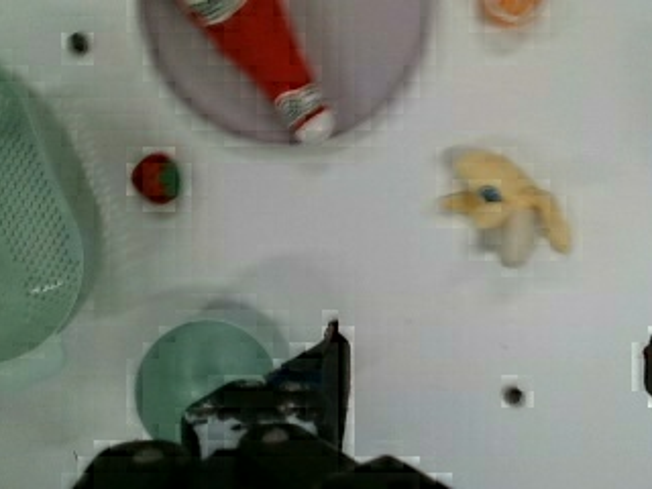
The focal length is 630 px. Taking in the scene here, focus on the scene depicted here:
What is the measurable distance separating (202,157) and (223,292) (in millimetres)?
122

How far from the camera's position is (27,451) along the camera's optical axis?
1.920 feet

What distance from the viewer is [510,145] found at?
0.561 metres

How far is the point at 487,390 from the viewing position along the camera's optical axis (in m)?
0.568

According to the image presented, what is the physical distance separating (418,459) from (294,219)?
9.66 inches

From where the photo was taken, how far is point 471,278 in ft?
1.866

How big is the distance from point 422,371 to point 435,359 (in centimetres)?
1.6

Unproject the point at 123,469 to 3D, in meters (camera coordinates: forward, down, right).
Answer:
(0.095, 0.033, -0.030)

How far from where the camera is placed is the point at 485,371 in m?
0.568

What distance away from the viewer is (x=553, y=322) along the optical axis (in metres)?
0.564

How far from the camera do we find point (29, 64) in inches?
22.20

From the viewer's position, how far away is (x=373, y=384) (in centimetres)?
57.4

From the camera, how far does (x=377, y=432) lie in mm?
575

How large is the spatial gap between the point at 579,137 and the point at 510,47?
0.103m

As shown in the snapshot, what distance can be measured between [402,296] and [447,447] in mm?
143

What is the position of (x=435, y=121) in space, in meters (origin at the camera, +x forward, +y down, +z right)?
(0.565, -0.112, 0.099)

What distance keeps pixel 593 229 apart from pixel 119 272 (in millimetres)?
430

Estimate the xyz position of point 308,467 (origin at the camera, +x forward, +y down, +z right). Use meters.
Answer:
(0.094, 0.033, -0.003)
